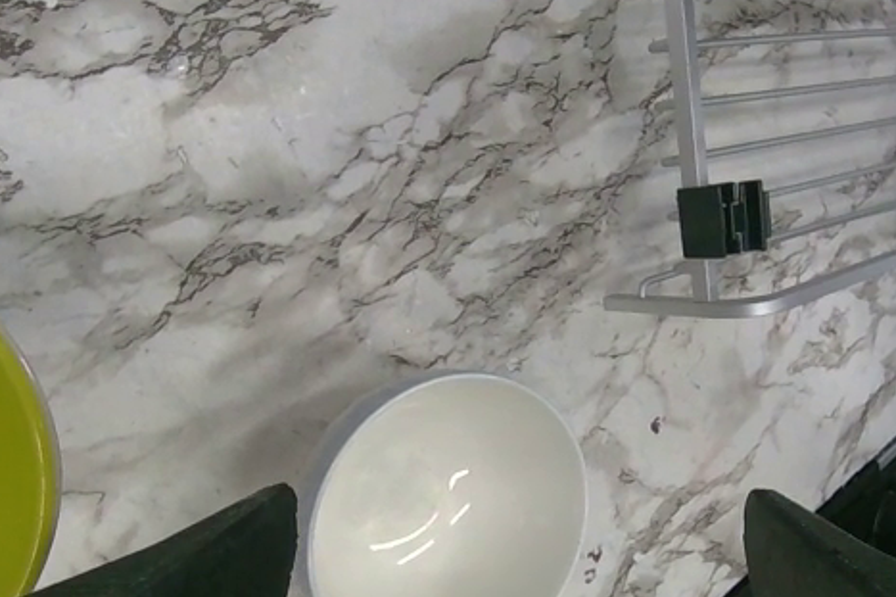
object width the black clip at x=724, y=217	3.6 centimetres
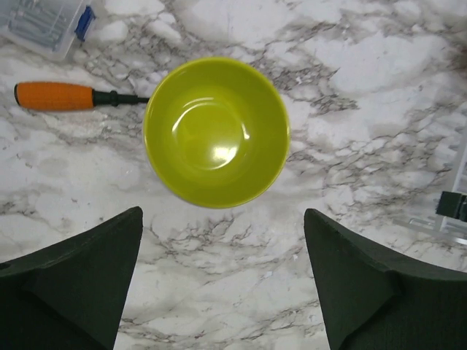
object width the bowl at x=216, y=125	11.2 centimetres
